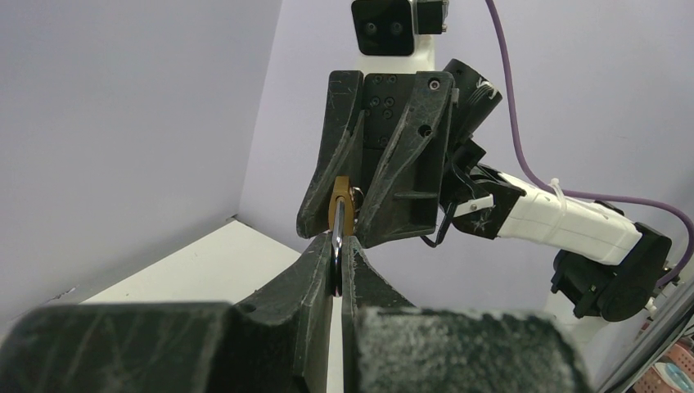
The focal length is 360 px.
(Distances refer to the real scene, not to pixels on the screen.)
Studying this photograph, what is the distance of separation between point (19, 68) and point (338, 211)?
1.661 ft

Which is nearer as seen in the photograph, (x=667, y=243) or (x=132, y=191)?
(x=667, y=243)

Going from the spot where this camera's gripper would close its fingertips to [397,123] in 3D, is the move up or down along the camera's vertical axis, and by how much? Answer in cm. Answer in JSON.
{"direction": "up", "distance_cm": 6.7}

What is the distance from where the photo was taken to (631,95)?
0.673 m

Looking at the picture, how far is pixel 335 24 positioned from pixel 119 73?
46.3 centimetres

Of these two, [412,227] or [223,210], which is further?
[223,210]

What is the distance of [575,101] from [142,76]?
805 mm

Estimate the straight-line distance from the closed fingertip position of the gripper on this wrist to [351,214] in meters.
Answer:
0.026

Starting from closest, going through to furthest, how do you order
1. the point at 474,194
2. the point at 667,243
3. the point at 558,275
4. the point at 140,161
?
the point at 474,194
the point at 667,243
the point at 558,275
the point at 140,161

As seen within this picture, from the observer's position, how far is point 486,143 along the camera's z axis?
2.524 ft

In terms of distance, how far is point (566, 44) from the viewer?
68.3cm

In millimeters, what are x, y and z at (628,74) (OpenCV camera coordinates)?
(524, -237, 664)

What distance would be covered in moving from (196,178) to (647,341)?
104.0 cm

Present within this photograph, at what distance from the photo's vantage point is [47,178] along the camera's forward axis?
515mm

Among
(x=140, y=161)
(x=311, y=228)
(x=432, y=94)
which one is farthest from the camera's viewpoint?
(x=140, y=161)

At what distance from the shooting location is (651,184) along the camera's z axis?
0.704 meters

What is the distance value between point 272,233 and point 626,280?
83.4 cm

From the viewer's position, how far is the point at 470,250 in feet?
2.760

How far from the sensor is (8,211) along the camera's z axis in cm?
48.7

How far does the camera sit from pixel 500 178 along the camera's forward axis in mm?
364

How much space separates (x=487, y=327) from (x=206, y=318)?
0.086 feet

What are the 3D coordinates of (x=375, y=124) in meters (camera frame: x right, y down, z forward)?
(0.016, -0.050, 0.236)

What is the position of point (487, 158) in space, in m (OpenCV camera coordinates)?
(0.297, -0.092, 0.776)

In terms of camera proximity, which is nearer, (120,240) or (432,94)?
(432,94)

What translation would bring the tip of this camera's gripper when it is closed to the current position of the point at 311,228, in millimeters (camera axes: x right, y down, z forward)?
(-16, -2, 33)

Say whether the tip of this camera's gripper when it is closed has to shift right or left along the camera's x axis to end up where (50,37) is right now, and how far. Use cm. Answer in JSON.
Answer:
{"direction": "left", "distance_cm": 37.7}

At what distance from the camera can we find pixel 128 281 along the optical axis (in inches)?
27.54
